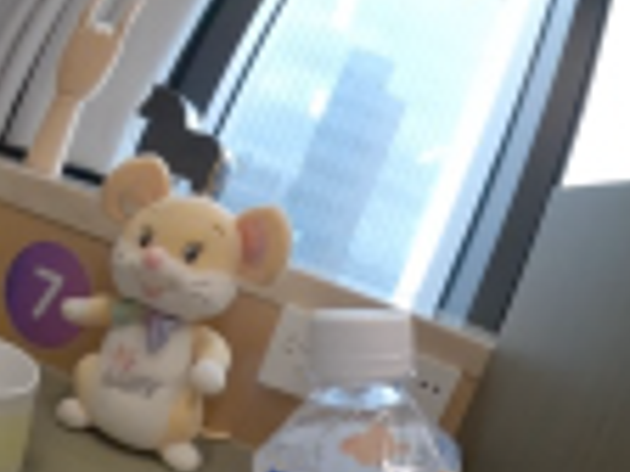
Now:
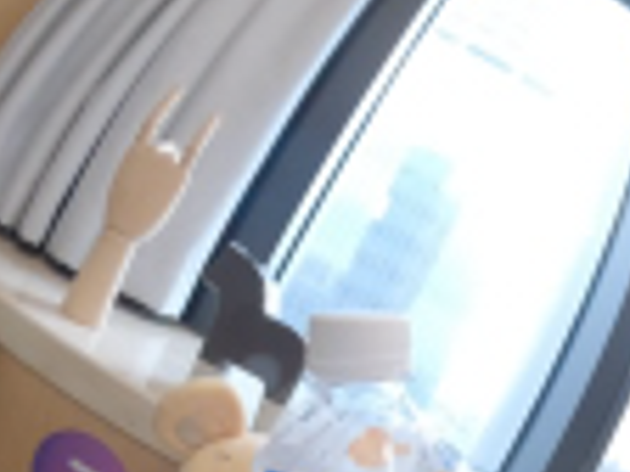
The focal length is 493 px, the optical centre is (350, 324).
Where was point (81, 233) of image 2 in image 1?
[36, 110]
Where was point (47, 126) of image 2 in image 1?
[0, 40]
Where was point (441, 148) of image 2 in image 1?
[352, 19]
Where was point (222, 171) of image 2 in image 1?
[151, 50]
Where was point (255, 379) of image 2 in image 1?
[182, 178]
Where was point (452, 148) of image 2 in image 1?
[363, 18]
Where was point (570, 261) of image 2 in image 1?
[484, 110]
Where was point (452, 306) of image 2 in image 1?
[374, 154]
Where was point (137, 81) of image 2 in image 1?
out of view
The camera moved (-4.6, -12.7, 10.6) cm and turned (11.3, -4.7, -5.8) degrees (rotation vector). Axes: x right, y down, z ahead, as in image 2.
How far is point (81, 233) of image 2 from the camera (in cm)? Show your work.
In image 1: (36, 110)
Lens distortion: too large to triangulate
Estimated depth ≈ 67.4 cm
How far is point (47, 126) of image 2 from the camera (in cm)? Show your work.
In image 1: (0, 40)
Lens distortion: too large to triangulate
Estimated depth ≈ 64.5 cm
